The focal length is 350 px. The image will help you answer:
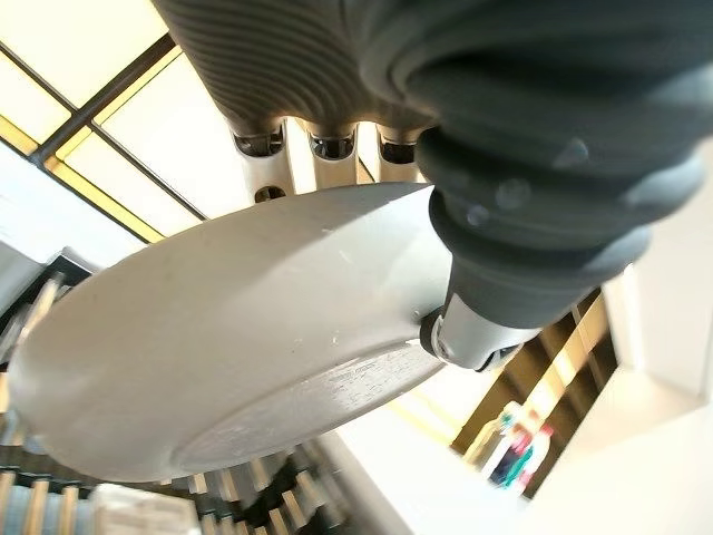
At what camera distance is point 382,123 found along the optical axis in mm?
116

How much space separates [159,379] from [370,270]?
0.228 ft

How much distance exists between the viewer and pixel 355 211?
0.099 meters

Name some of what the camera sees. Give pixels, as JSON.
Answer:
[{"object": "plate", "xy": [224, 336]}]

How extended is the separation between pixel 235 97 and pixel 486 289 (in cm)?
7.9

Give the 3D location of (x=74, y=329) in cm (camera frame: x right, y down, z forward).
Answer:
(-7.9, 1.1, 9.6)

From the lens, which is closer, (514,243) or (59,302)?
(514,243)

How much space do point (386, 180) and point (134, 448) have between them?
5.43 inches

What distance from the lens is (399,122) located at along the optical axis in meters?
0.114

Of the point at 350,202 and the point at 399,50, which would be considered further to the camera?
the point at 350,202

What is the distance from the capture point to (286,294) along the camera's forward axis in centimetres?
9.6

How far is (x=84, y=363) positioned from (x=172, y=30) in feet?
0.289

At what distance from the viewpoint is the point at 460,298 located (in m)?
0.090

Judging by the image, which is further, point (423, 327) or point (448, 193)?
point (423, 327)

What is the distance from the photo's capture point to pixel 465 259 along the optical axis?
0.220 feet

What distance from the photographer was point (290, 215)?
95 mm

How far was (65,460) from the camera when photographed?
4.83 inches

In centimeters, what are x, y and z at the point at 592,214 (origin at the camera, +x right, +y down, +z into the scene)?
(3.3, -1.1, 5.1)
